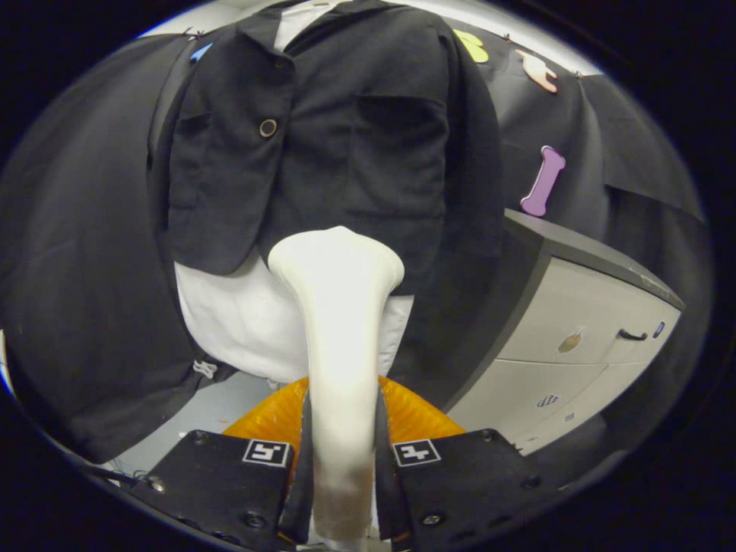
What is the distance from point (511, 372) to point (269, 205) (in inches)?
18.68

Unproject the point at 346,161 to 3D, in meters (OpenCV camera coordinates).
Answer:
(-0.019, -0.129, 0.218)

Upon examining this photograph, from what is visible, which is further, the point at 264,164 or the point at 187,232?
the point at 187,232

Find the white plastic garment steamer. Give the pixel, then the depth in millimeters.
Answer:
(339, 330), 126 millimeters

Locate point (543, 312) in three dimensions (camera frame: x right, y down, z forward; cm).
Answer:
(22.9, 5.2, 25.6)

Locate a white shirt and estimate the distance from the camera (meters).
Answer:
(234,323), 0.291 meters

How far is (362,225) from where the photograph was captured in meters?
0.236

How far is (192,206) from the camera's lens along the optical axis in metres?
0.237

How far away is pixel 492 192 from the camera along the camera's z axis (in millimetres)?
242

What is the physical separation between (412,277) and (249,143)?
0.798 feet

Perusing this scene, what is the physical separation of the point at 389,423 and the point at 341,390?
3.0cm

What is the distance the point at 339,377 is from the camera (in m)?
0.111

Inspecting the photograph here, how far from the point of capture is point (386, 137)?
20.9 cm

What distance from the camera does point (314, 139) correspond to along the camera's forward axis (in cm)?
20.8

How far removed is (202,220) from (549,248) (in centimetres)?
38.4

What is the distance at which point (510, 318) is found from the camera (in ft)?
0.811

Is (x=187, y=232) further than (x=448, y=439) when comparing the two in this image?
Yes

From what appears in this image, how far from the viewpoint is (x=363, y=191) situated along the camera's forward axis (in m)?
0.224

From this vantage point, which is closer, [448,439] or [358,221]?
[448,439]

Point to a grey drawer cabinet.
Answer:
(579,337)

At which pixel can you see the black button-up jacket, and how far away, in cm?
(317,146), 21.1 cm
